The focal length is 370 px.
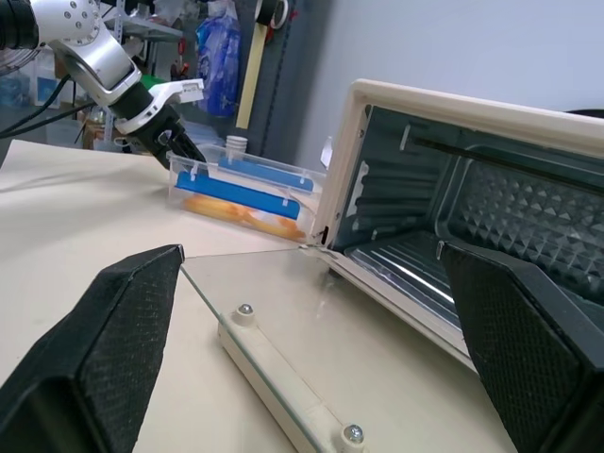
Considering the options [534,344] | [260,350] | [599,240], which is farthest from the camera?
[599,240]

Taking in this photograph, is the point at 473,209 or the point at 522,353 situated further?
the point at 473,209

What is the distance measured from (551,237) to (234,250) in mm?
332

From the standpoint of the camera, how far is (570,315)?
0.062m

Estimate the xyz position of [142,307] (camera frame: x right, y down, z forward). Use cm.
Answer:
(-3.1, 1.6, 7.5)

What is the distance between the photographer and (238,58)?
3.780ft

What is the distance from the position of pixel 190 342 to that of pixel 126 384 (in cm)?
19.2

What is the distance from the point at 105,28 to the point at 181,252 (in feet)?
1.278

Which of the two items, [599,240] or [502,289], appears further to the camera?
[599,240]

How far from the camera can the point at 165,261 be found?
0.292ft

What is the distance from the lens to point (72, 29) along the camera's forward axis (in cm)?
35.0

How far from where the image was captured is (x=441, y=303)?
297 mm

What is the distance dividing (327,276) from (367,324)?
8.8 cm

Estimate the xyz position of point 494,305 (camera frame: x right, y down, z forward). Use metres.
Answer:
(0.041, 0.016, 0.076)

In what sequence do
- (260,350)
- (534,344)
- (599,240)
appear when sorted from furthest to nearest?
(599,240)
(260,350)
(534,344)

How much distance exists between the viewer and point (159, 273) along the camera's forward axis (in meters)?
0.086

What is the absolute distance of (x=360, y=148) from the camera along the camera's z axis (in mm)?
334

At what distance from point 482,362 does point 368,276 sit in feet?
0.806

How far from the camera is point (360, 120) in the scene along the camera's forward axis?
325 mm

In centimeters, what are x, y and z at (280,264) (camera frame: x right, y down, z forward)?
(-1.7, 4.0, 38.4)

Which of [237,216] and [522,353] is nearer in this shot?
[522,353]

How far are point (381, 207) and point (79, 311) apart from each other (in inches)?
13.65

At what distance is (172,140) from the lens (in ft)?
1.472
